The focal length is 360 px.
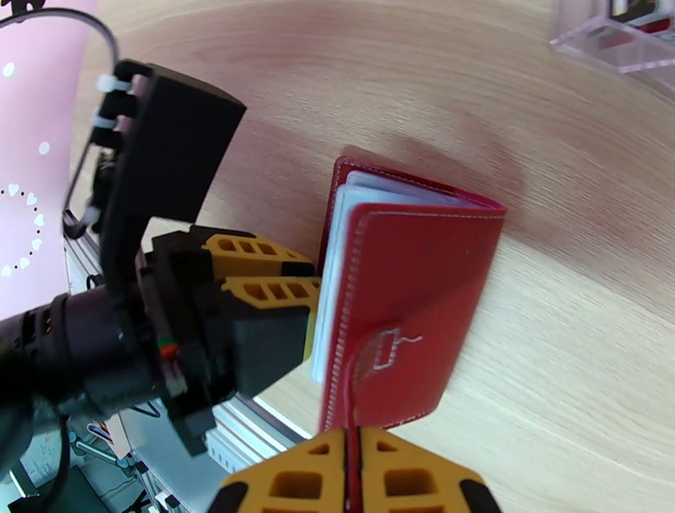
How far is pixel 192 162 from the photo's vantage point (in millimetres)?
95

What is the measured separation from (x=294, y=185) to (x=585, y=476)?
244mm

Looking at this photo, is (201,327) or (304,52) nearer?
(201,327)

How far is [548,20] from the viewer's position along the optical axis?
10.2 cm

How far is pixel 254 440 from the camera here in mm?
288

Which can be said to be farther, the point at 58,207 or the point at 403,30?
the point at 58,207

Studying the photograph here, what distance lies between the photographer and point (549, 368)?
144 millimetres

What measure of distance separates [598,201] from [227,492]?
0.158 m

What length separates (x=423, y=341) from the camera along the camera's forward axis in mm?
135

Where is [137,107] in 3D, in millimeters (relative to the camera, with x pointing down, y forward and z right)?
(-51, 90, -68)

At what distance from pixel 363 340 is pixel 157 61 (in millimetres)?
285

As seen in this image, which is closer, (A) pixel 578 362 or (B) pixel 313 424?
(A) pixel 578 362

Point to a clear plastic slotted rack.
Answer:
(616,33)

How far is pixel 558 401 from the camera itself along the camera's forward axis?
145 mm

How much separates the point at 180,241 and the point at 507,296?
0.492ft

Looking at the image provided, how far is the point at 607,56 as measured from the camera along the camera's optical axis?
0.306ft

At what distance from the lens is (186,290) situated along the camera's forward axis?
0.151 metres

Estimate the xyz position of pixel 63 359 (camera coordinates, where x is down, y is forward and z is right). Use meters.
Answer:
(0.038, 0.101, -0.115)
